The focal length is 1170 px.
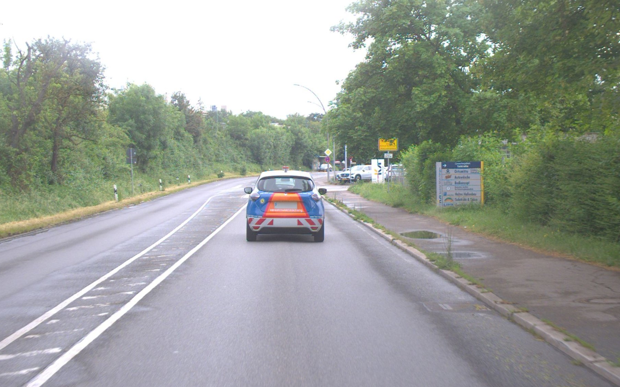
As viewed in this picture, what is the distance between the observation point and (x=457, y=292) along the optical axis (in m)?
15.0

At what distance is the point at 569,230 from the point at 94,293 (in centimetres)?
1305

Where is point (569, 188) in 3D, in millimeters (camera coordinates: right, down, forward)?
(5643, -118, 25592)

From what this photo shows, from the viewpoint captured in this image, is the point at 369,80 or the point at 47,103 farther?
the point at 47,103

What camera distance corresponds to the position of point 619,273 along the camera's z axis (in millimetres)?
15788

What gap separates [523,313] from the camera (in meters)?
12.2

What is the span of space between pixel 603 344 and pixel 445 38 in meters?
32.4

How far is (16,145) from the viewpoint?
155ft

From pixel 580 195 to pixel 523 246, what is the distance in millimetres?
2024

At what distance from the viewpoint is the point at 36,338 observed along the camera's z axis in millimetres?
10525

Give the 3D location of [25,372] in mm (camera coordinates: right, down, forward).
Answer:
(-2144, 1338, 8830)

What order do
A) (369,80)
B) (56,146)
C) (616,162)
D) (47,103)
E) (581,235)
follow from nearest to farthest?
(616,162)
(581,235)
(369,80)
(47,103)
(56,146)

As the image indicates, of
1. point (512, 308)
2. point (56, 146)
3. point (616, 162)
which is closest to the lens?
point (512, 308)

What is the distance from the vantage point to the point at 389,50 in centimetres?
4118

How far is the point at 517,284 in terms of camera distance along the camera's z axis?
14983 mm

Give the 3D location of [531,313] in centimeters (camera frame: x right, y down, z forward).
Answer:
(230, 123, 1218)

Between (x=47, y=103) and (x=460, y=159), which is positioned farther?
(x=47, y=103)

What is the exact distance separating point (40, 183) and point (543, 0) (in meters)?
25.8

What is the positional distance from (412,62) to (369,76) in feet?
5.43

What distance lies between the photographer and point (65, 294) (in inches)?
565

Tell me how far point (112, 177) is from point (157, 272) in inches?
2143

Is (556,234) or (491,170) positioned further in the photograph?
(491,170)

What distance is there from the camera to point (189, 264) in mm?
18644
